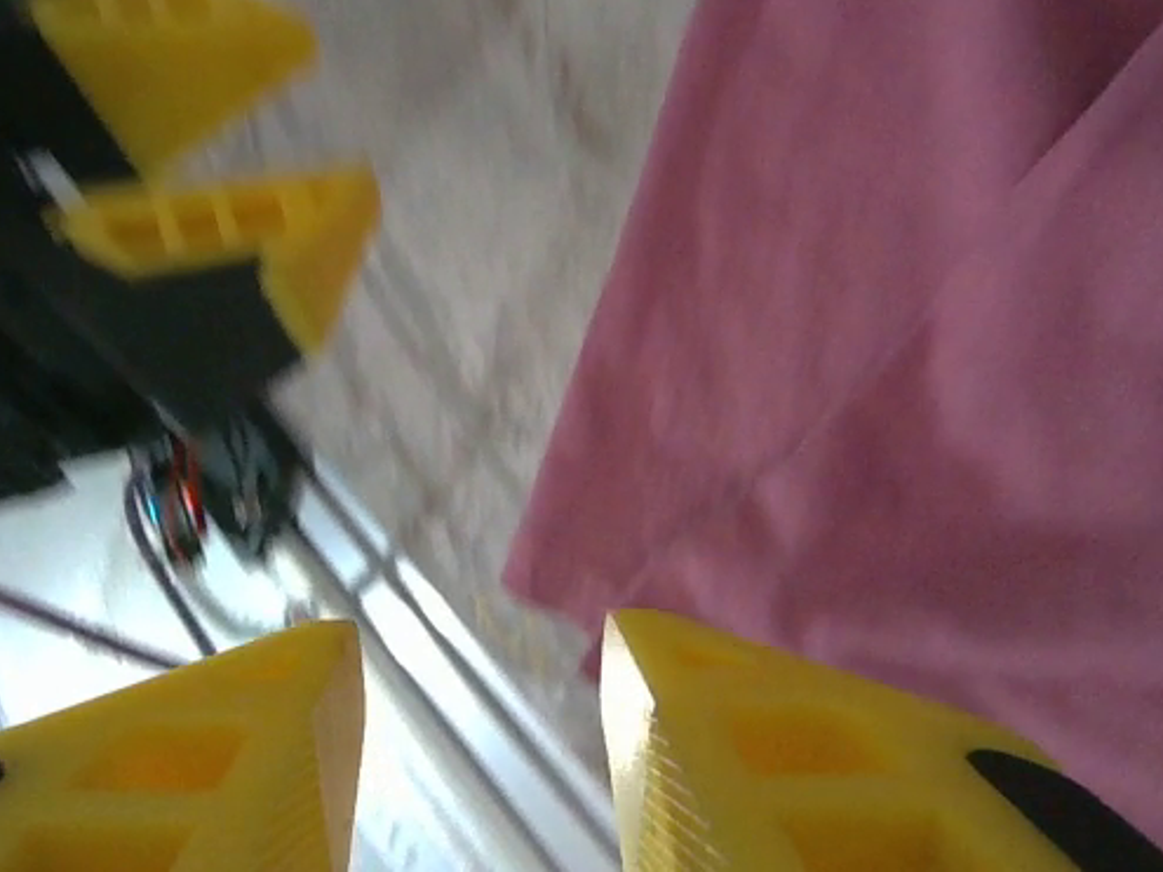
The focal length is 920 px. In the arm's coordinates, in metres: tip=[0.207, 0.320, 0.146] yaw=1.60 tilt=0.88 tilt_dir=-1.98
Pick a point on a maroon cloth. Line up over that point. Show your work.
Maroon cloth: at (889, 424)
Going straight down, the gripper lands at: (967, 426)
Offset right in the picture: about -0.015 m
Offset up in the picture: about -0.002 m
Picture right, in the arm's axes = (cos(yaw), sin(yaw)) = (cos(1.60), sin(1.60)) = (-0.029, 1.000)
Picture up, in the arm's axes = (-sin(yaw), cos(yaw)) = (-1.000, -0.029)
Move = offset right * picture right + offset up * picture up = -0.015 * (-0.029, 1.000) + (-0.002) * (-1.000, -0.029) = (0.002, -0.015) m
Goal = tip + move = (0.207, 0.320) + (0.002, -0.015) = (0.209, 0.305) m
Length of the move = sqrt(0.002^2 + (-0.015)^2) = 0.015 m
Lined up to begin with (within 0.02 m)? 0.015 < 0.02, so yes
